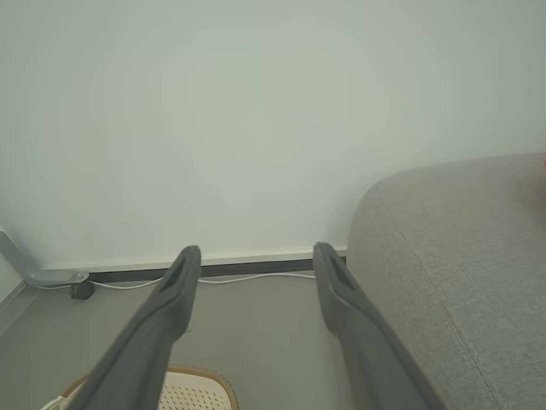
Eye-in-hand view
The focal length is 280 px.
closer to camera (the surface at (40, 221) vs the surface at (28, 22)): the surface at (28, 22)
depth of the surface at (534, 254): 10 in
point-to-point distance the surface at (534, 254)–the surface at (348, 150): 15 in
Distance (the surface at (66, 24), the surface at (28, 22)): 3 in
